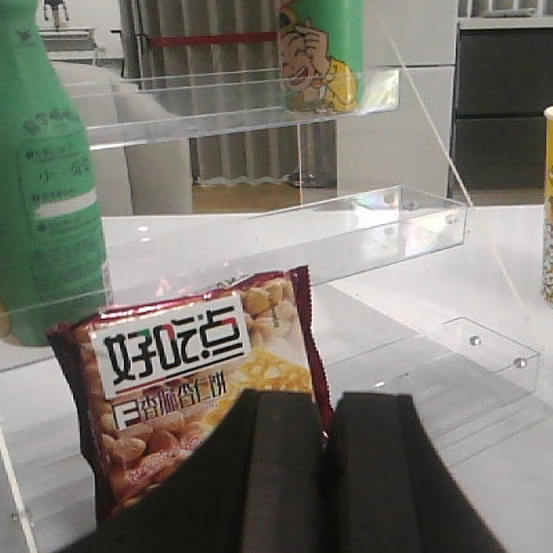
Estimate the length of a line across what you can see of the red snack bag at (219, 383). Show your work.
Physical size ≈ 13.6 cm
Edge pixels: (79, 421), (319, 357)
Size in the image = √((319 − 79)² + (421 − 357)²) = 248 px
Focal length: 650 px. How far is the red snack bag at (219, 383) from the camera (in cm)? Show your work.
Distance = focal length × physical size ÷ size in the image = 650 × 13.6 ÷ 248 = 35.6 cm
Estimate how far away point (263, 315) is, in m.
0.362
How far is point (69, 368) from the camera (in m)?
0.314
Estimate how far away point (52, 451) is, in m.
0.431
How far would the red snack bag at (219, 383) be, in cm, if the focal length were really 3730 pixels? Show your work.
Distance = focal length × physical size ÷ size in the image = 3730 × 13.6 ÷ 248 = 204.5 cm
